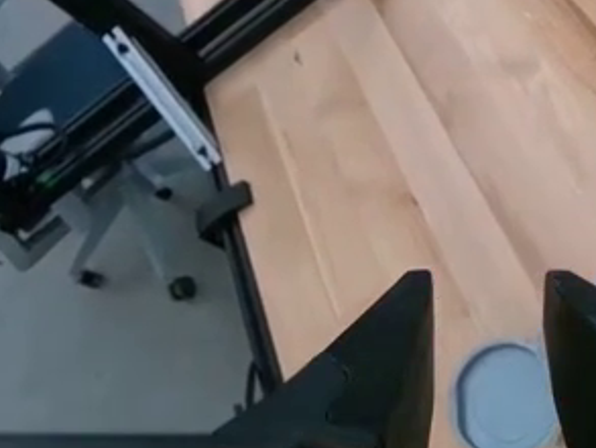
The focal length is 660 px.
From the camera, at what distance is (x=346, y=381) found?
69 mm

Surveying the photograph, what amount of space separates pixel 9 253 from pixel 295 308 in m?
1.393

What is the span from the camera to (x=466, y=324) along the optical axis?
42.9cm

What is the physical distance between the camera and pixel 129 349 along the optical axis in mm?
1936

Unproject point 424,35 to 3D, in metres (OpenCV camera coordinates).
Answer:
(0.108, -0.162, 0.554)

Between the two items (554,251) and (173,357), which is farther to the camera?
(173,357)

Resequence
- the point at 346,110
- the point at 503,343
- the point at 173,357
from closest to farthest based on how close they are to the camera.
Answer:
the point at 503,343
the point at 346,110
the point at 173,357

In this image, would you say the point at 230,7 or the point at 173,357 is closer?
the point at 230,7

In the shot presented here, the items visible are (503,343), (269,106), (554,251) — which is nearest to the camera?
(503,343)

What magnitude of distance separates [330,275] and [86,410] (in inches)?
62.97

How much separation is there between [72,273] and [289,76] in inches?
66.71

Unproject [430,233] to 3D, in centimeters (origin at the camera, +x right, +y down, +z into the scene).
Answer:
(9.7, 0.7, 47.4)

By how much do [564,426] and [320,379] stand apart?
0.045 meters

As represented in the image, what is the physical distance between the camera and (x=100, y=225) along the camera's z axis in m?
2.057

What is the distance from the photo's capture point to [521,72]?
18.78 inches

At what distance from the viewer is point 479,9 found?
52.6 centimetres

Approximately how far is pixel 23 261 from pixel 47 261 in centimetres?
61.0

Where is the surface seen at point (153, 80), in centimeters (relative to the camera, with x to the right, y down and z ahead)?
(-13.0, -13.4, 64.5)

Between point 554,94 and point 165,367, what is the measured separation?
1529 millimetres

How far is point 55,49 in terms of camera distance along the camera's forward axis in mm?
1959

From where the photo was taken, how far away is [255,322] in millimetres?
545

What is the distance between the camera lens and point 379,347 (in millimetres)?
77

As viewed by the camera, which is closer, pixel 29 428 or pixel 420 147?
pixel 420 147
